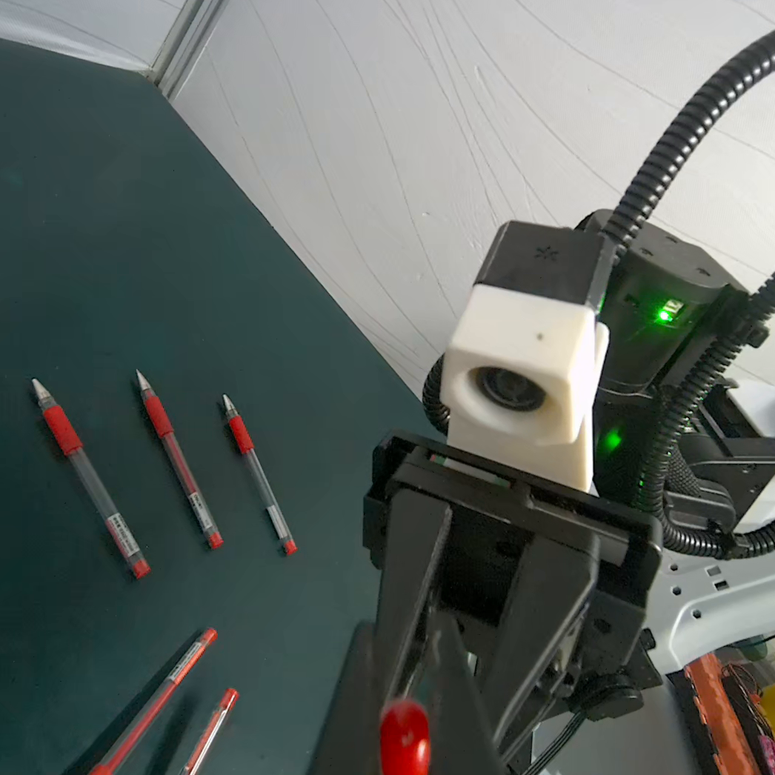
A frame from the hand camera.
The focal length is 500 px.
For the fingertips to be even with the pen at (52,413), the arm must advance 20.2 cm.
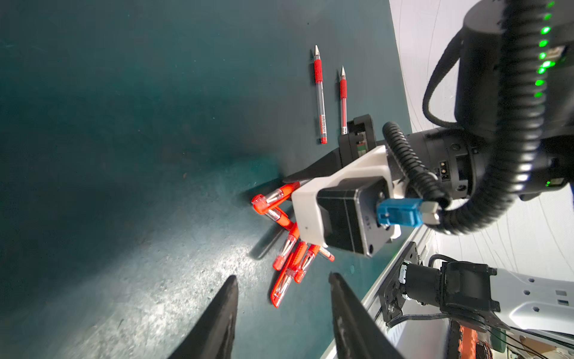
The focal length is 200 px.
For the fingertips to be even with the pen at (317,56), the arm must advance 26.8 cm.
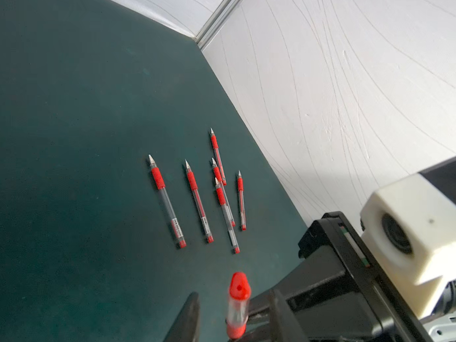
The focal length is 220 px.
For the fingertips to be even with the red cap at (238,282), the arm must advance 0.8 cm.
